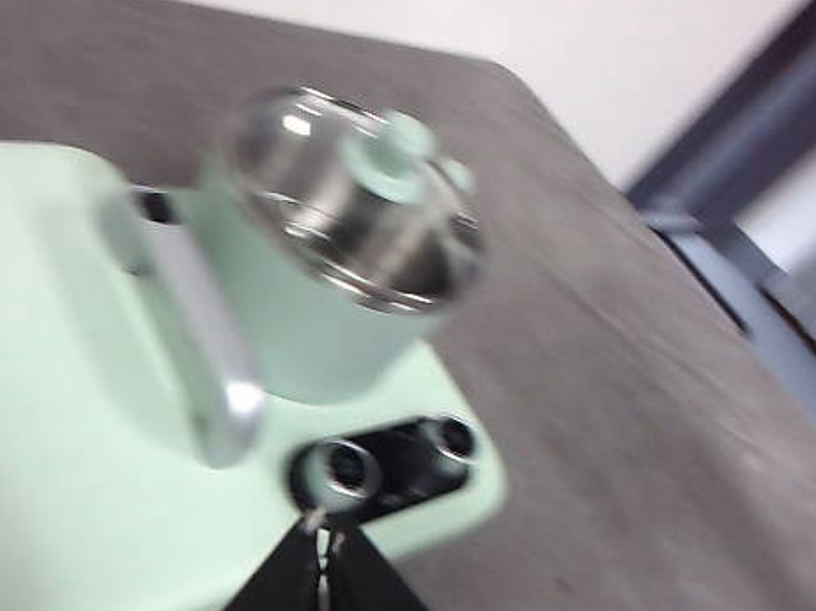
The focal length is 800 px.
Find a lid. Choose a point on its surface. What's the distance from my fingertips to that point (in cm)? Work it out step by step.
Where the fingertips would meet: at (329, 541), depth ≈ 12.3 cm
Lid: at (347, 186), depth ≈ 43.6 cm
Forward = object depth - fingertip depth = 43.6 - 12.3 = 31.3 cm
Right of the fingertips ≈ 1.2 cm
Down from the fingertips ≈ -11.7 cm
Distance = √(forward² + right² + down²) = √(31.3² + 1.2² + (-11.7)²) = 33.4 cm
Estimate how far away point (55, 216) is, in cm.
38.6
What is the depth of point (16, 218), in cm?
37.3
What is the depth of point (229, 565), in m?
0.316
